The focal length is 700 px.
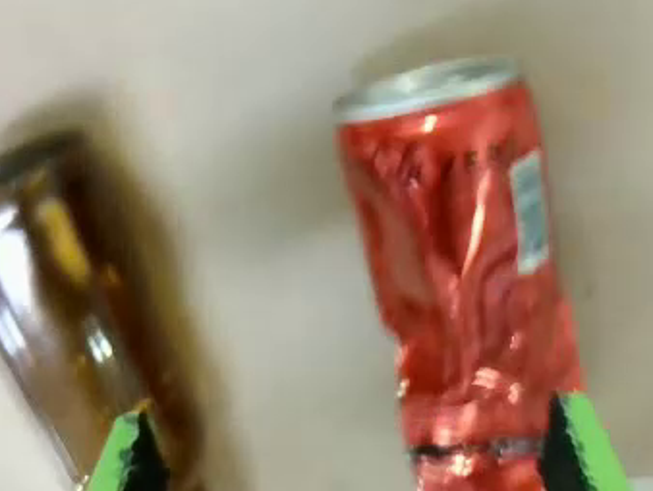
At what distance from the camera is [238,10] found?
200 millimetres

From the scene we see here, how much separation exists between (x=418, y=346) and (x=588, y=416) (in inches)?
2.80

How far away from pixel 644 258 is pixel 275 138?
125mm

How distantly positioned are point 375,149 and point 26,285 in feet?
0.340

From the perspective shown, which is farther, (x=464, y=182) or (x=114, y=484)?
(x=464, y=182)

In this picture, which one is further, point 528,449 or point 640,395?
point 640,395

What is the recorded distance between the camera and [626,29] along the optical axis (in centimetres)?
19.0

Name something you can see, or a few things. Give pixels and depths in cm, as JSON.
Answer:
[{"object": "dented red can", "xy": [470, 294], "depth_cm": 17.6}]

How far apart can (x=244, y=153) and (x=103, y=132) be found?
4.7 cm

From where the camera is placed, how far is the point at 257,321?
237 mm

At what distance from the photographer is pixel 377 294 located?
0.196 metres

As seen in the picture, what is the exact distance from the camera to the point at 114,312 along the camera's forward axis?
0.669 ft

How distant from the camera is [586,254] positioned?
21.7cm

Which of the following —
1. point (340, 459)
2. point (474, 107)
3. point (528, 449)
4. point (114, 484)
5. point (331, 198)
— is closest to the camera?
point (114, 484)

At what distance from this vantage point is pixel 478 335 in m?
0.179

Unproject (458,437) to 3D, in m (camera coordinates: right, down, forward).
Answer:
(0.037, 0.053, 0.189)

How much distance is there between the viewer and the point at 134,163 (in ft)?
0.725

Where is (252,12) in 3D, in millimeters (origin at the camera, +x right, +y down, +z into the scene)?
(-22, -69, 200)
